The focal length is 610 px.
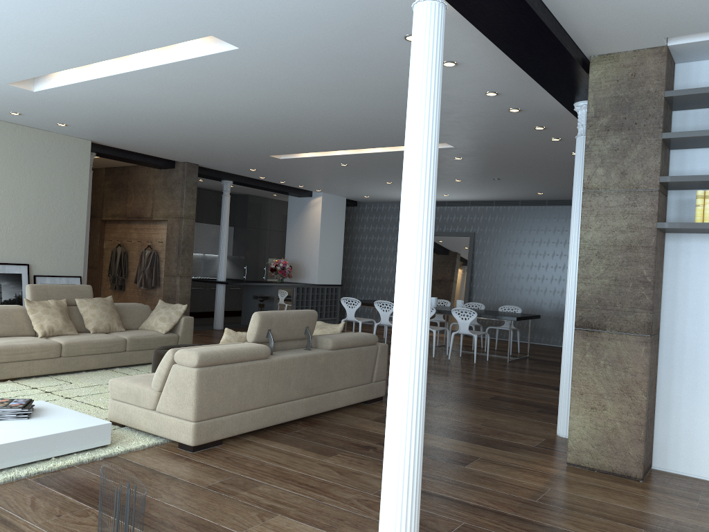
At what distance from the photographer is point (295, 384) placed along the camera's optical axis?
5112 mm

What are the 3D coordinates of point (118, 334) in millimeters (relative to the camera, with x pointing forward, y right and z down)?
(7337, -2817, 823)

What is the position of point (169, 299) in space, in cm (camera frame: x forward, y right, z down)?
(1066, -320, 58)

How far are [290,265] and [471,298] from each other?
405 centimetres

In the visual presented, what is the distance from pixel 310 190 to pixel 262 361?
370 inches

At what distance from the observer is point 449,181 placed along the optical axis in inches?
435

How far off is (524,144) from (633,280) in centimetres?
369

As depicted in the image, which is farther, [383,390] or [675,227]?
[383,390]

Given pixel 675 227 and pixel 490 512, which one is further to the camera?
pixel 675 227

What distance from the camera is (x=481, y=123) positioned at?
21.9ft

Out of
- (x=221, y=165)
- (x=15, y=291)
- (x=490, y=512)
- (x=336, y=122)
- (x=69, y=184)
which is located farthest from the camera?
(x=221, y=165)

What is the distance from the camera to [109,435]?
4217 mm

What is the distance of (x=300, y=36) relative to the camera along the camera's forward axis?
445 cm

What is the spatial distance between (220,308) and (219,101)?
6195 millimetres

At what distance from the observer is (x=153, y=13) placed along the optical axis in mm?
4187

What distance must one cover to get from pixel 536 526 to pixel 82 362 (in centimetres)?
523

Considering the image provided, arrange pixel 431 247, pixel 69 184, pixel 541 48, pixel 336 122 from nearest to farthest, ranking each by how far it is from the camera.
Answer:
pixel 431 247 → pixel 541 48 → pixel 336 122 → pixel 69 184

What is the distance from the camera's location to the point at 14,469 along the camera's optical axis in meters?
3.68

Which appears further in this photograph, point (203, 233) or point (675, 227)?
point (203, 233)

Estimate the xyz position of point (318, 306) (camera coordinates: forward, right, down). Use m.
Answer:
(13.98, -0.83, 0.92)

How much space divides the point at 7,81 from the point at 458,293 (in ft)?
32.1

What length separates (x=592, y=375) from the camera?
4405 millimetres

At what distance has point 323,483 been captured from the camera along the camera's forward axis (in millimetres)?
3806
